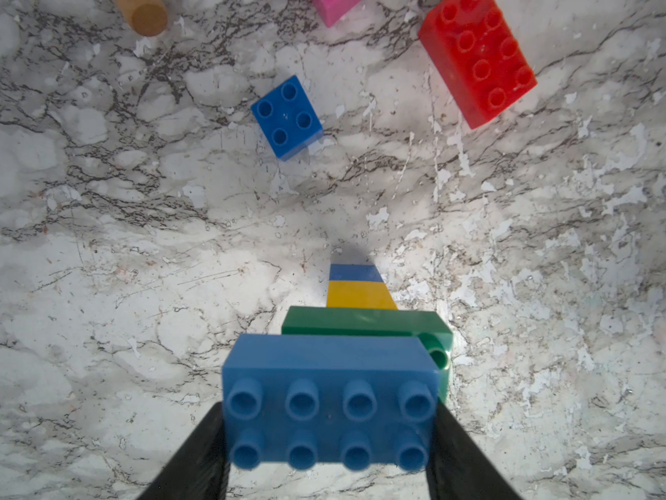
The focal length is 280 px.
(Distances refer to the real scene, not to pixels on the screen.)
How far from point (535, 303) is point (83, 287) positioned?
1.090 ft

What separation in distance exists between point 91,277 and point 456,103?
10.93 inches

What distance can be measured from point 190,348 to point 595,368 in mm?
303

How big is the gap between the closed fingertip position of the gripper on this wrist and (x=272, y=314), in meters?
0.12

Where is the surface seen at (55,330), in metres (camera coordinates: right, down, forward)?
(-0.219, 0.059, 0.210)

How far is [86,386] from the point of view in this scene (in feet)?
0.72

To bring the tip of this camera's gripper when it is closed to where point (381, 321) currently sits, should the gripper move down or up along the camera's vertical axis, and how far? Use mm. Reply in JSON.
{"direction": "up", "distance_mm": 27}

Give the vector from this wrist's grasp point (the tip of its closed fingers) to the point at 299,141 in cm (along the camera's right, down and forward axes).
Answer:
(-1.6, -11.1, 7.0)

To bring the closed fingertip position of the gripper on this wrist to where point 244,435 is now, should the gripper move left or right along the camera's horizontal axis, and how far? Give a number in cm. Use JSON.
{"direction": "left", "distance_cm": 2.0}

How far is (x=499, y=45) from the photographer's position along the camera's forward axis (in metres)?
0.15

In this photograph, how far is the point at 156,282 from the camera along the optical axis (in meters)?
0.20

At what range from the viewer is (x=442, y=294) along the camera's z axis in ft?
0.67

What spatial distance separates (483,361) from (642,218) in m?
0.14

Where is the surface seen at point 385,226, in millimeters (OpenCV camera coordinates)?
(36, -15, 195)

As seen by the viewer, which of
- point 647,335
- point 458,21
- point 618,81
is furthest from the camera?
point 647,335

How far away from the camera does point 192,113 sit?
183 mm

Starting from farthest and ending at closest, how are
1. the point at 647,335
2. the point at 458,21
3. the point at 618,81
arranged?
the point at 647,335 → the point at 618,81 → the point at 458,21

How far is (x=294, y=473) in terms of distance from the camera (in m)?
0.23

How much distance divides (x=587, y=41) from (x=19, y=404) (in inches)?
18.93

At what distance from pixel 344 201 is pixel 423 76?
0.09m

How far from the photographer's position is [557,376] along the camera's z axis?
213mm

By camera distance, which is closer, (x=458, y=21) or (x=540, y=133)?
(x=458, y=21)

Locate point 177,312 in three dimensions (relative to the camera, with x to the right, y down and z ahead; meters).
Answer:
(-0.118, 0.045, 0.207)

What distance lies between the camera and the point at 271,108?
0.16 m

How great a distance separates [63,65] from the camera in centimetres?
17.8

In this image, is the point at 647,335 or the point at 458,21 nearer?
the point at 458,21
